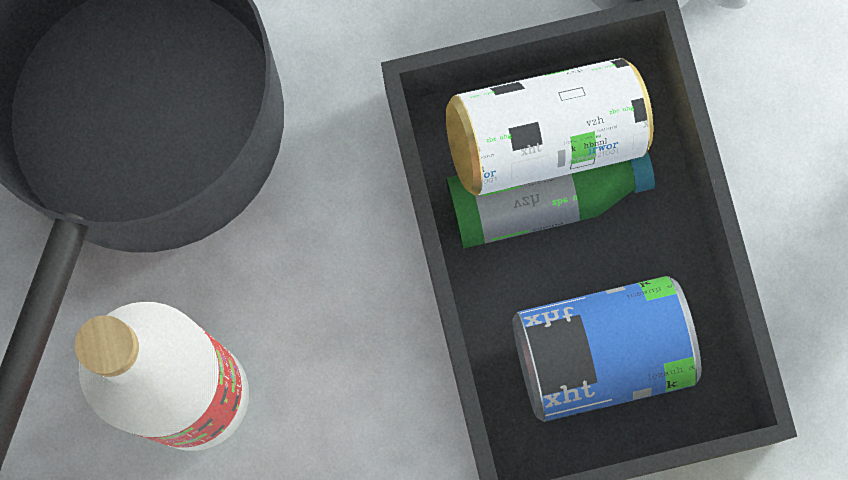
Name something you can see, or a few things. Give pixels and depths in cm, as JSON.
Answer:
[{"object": "bottle", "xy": [545, 201], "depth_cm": 115.2}]

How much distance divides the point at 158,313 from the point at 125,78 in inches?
11.17

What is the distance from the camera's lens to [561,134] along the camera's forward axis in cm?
109.9

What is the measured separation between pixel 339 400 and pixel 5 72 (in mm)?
321

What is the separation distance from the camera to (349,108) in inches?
47.93

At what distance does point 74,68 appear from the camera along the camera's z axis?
1222 millimetres

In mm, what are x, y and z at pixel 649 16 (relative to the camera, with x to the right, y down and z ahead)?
(149, -148, 1153)

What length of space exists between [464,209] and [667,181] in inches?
5.95

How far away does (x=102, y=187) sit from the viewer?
1207mm

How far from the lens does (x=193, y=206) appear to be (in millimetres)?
1100

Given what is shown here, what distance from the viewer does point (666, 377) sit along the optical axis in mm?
1117

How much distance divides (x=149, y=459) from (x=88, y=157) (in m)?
0.21

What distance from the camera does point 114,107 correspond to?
1.22m

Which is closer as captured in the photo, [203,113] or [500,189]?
[500,189]

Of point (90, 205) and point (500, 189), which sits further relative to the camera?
point (90, 205)

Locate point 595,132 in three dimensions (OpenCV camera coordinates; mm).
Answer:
(109, -68, 1104)

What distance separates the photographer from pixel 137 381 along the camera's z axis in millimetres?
941
